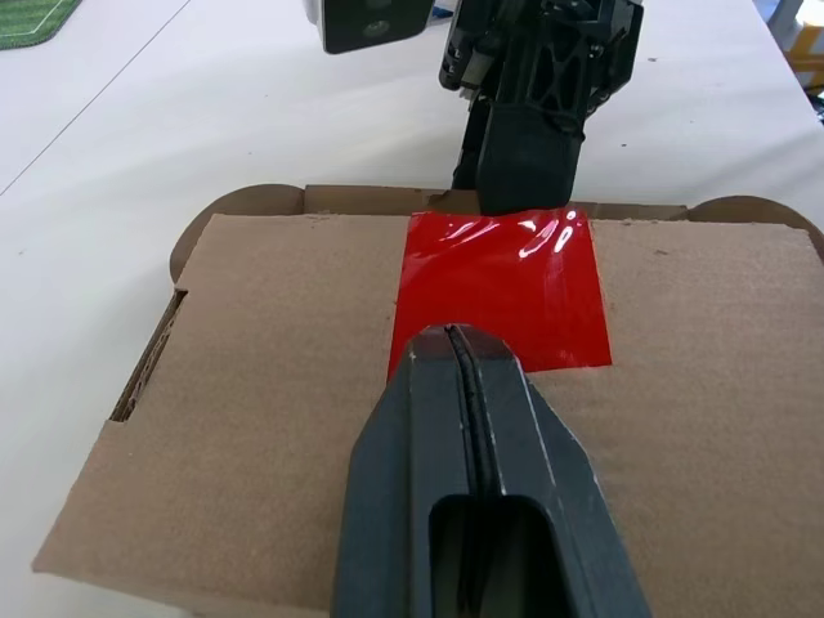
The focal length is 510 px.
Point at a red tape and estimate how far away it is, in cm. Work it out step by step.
Position in the image: (513, 276)
Endpoints: (398, 294), (599, 288)
Size in pixels = √((599 - 398)² + (294 - 288)²) = 201 px
Actual size ≈ 4.5 cm
Depth = focal length · actual size / size in pixels = 510 · 4.5 / 201 = 11.4 cm
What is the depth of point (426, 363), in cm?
7.3
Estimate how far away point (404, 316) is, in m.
0.112
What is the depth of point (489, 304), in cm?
11.1
